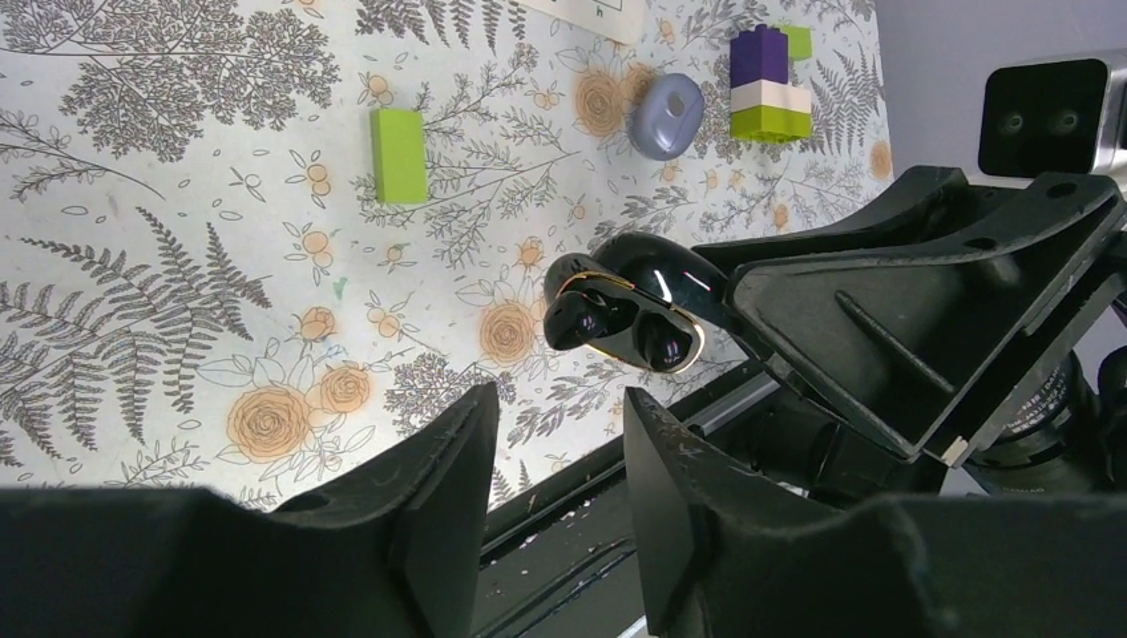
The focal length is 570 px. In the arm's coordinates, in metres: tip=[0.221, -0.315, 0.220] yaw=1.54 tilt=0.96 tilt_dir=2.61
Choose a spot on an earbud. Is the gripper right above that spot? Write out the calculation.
Earbud: pixel (663, 339)
Going straight down, the gripper lands at: (353, 336)
Offset right in the image ≈ 0.040 m
Offset up in the image ≈ 0.013 m
Image right, in the arm's axes = (cos(yaw), sin(yaw)) = (cos(1.54), sin(1.54)) = (0.031, 1.000)
Image up, in the arm's axes = (-sin(yaw), cos(yaw)) = (-1.000, 0.031)
Move = offset right × image right + offset up × image up = 0.040 × (0.031, 1.000) + 0.013 × (-1.000, 0.031) = (-0.012, 0.040) m
Target = tip + move = (0.221, -0.315) + (-0.012, 0.040) = (0.209, -0.275) m
Distance to move = √((-0.012)² + 0.040²) = 0.042 m
Lined up (within 0.02 m)? 0.042 ≥ 0.02, so no
